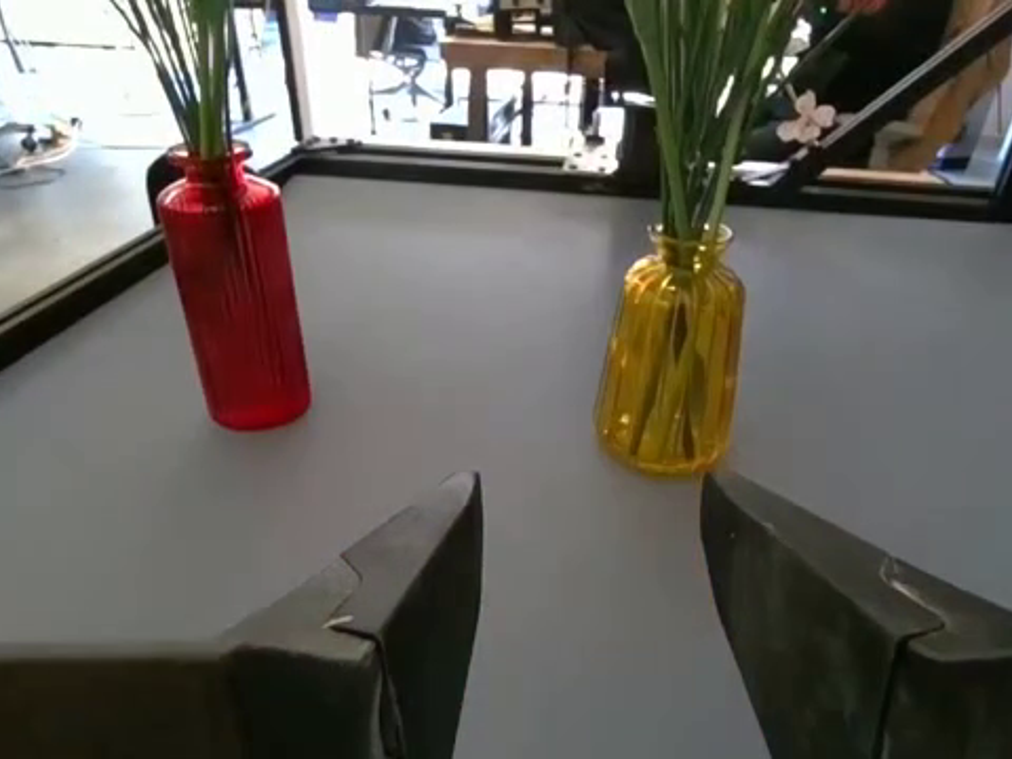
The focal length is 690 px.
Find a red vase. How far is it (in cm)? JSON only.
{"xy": [220, 207], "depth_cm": 29.6}
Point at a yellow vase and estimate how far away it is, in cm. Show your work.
Pixel: (671, 376)
Edge pixels: (656, 473), (685, 241)
Apparent size = √((685 - 656)² + (473 - 241)²) = 234 px
True size ≈ 10.7 cm
Distance = focal length × true size / apparent size = 690 × 10.7 / 234 = 31.6 cm
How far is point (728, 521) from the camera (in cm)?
9.2
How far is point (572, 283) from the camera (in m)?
0.512
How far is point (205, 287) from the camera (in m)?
0.310
